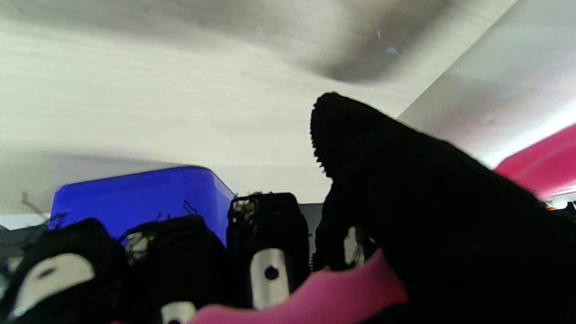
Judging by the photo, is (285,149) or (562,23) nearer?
(562,23)

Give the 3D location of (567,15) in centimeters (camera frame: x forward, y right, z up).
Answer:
(13.8, 13.8, 7.2)

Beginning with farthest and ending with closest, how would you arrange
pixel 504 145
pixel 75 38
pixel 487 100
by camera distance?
1. pixel 504 145
2. pixel 487 100
3. pixel 75 38

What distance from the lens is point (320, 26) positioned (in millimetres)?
119

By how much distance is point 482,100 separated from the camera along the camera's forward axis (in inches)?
8.50

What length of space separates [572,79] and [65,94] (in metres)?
0.328

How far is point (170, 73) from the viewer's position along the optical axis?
129mm

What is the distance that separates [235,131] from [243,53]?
3.04 inches

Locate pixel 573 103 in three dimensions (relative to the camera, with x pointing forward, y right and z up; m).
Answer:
(0.253, 0.259, 0.053)

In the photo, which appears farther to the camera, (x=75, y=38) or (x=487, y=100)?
(x=487, y=100)

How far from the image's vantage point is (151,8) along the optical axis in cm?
9.7

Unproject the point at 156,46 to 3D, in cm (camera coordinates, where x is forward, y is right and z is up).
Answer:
(11.3, -5.5, 4.8)

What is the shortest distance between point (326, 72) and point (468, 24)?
0.225 ft

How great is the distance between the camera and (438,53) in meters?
0.150

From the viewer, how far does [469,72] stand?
17.3cm

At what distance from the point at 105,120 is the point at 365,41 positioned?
0.488 feet

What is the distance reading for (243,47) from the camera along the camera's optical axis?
12.2 cm

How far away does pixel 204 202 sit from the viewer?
0.788 ft

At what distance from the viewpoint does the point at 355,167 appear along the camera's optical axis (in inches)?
3.09

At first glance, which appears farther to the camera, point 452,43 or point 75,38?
point 452,43

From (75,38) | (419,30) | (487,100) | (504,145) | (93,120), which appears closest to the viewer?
(75,38)

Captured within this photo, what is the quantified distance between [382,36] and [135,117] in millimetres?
140
